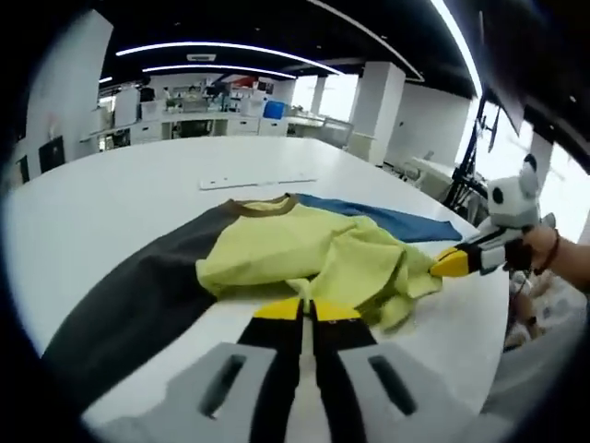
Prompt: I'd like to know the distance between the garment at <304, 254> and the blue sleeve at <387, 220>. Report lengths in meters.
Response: 0.261 m

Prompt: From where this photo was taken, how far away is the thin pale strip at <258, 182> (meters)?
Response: 0.440 m

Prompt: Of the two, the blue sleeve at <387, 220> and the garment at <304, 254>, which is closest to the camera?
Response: the garment

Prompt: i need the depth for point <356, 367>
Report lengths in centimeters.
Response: 4.9 cm

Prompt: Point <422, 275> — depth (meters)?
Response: 0.190 m

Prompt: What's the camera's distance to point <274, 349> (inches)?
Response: 2.4 in

